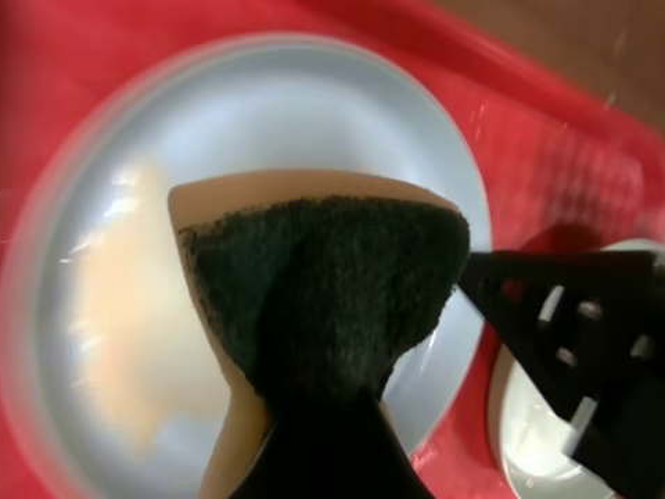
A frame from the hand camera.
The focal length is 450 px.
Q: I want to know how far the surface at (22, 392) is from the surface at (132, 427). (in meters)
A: 0.037 meters
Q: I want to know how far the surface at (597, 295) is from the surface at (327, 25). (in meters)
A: 0.142 meters
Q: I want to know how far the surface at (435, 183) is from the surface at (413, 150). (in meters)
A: 0.019 meters
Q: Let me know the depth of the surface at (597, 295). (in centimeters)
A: 16.3 centimeters
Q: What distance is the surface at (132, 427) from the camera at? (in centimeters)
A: 15.8 centimeters
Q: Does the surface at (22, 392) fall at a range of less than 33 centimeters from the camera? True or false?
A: true
